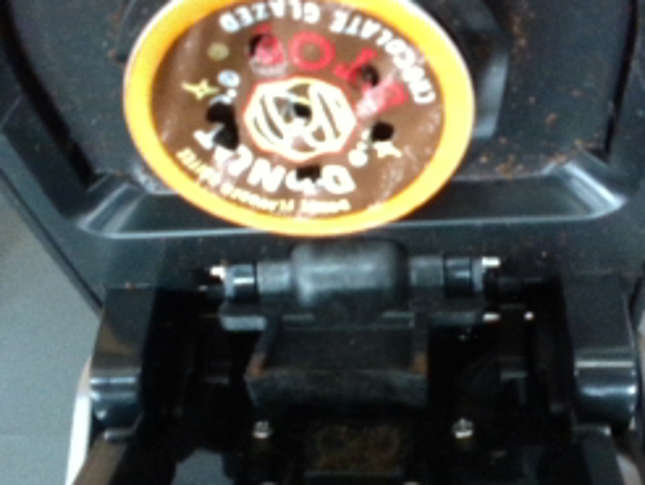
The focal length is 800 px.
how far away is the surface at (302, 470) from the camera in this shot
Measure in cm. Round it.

approximately 15 centimeters

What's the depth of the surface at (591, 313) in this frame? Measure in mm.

approximately 154 millimeters

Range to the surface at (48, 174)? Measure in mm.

approximately 144 millimeters

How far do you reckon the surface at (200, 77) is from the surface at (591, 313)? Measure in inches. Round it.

approximately 3 inches

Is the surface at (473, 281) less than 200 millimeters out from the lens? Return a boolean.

true

